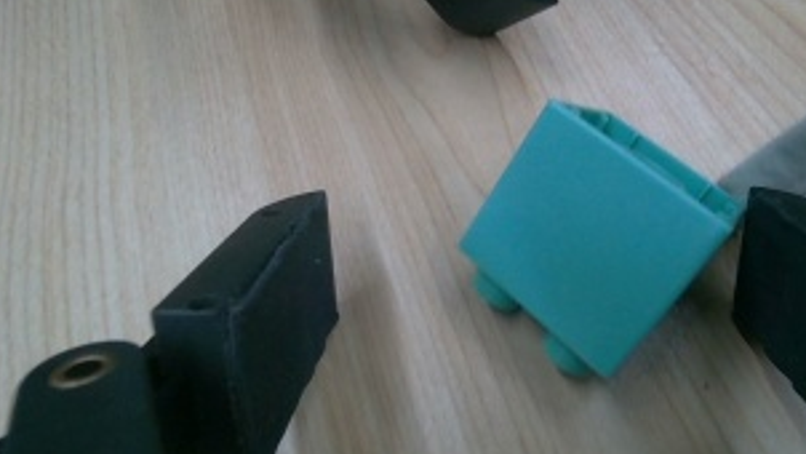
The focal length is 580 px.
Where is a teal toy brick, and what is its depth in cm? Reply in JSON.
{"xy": [604, 222], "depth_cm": 7.6}
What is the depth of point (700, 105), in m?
0.13
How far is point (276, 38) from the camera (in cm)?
13.4
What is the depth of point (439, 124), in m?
0.12
